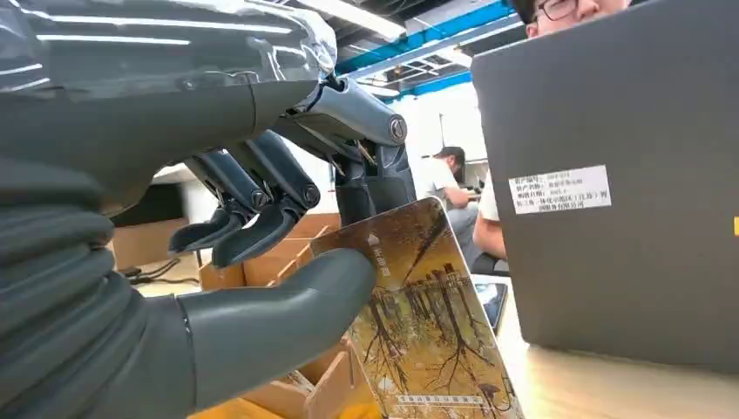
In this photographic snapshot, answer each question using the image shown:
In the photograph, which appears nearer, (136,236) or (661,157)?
(661,157)

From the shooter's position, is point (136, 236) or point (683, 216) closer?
point (683, 216)

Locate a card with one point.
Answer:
(419,324)

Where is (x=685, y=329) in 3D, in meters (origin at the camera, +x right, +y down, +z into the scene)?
(0.210, 0.080, 0.250)

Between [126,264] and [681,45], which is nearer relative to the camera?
[681,45]

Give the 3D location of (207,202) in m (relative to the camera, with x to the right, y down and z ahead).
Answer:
(-0.453, -0.025, 1.007)

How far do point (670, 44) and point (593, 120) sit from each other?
0.055 m

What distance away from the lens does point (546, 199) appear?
275 millimetres

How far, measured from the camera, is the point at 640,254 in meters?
0.251

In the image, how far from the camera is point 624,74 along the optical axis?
0.747 feet

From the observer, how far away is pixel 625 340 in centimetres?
27.4

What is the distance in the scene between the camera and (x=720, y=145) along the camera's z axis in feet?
0.700

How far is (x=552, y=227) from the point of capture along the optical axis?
0.279 meters

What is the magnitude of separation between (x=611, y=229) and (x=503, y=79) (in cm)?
12.9

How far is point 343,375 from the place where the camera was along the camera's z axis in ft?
0.648

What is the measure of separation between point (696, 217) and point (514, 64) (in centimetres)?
15.0

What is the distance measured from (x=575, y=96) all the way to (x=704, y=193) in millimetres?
96

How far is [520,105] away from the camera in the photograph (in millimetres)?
265
